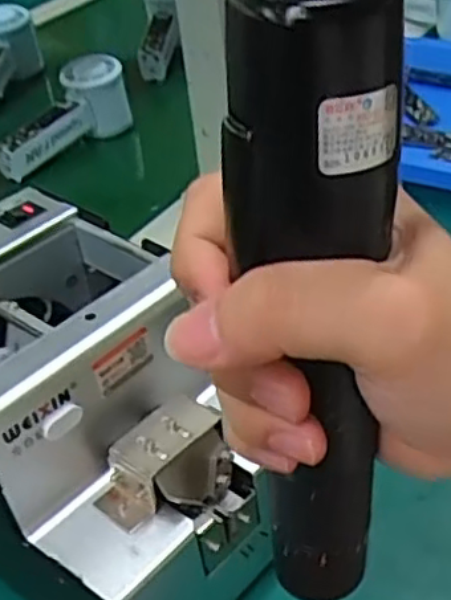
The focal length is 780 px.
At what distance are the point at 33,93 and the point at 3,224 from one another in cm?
61.8

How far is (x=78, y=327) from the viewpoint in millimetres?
334

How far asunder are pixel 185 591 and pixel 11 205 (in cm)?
20.7

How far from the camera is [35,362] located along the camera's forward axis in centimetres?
31.8

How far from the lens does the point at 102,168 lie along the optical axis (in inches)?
33.39

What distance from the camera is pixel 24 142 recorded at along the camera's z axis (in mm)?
758

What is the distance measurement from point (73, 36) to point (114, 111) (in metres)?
0.59

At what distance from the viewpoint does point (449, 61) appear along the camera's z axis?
84.0cm

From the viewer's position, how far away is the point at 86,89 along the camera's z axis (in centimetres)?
79.6

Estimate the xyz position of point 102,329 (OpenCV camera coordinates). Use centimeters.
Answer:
(-4.9, 1.3, 33.2)

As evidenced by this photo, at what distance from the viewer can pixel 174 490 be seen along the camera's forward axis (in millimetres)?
329

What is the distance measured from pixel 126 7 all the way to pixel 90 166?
22.19 inches

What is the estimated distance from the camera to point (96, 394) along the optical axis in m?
0.33

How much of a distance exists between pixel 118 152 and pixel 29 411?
1.883 ft

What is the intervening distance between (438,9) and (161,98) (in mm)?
339

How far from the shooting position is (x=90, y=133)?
0.82 metres

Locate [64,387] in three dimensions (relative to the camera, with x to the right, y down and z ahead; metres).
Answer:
(-0.063, 0.036, 0.319)

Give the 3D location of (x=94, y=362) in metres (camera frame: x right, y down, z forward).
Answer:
(-0.053, 0.027, 0.329)
